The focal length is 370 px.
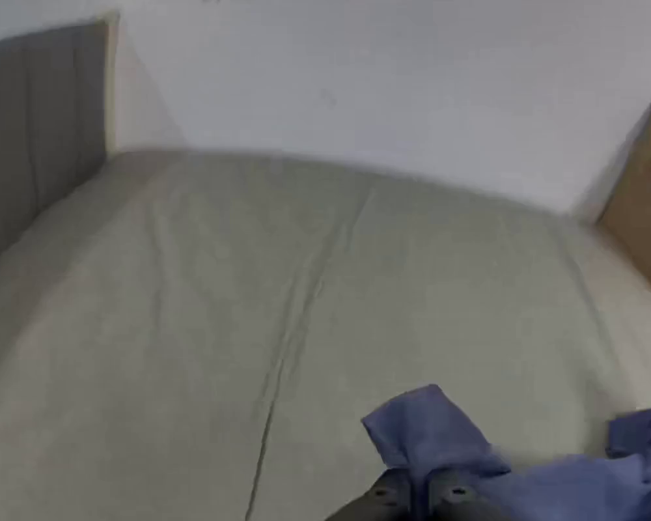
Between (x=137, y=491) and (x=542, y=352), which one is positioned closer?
(x=137, y=491)

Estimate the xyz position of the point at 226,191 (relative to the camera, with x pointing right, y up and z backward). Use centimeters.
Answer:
(-21.3, 14.9, -77.6)

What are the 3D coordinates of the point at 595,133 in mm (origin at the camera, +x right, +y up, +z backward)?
(771, 421, -871)

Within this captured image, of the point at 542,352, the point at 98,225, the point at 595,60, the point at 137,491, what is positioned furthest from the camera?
the point at 595,60

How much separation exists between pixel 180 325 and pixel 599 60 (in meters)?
1.16

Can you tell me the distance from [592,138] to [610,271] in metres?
0.44

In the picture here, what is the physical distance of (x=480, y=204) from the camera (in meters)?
0.92

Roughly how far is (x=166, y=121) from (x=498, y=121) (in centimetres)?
90.0

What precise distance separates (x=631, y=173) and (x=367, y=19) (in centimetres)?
91.2

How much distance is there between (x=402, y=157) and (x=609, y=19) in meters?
0.73

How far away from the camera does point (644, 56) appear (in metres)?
0.70

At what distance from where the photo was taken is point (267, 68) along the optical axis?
874 millimetres

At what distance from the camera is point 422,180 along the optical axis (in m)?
0.99

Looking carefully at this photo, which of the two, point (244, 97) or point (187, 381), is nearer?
point (187, 381)

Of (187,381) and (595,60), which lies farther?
(595,60)

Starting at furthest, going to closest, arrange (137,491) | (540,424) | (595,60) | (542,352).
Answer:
(595,60)
(542,352)
(540,424)
(137,491)

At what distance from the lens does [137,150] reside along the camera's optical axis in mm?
981

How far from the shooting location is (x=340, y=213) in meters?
0.74

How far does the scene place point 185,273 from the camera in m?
0.53

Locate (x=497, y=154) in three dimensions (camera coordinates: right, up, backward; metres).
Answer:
(0.468, 0.317, -0.952)

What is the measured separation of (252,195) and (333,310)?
15.01 inches

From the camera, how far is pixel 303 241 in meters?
0.63

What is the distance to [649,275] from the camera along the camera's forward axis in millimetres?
753
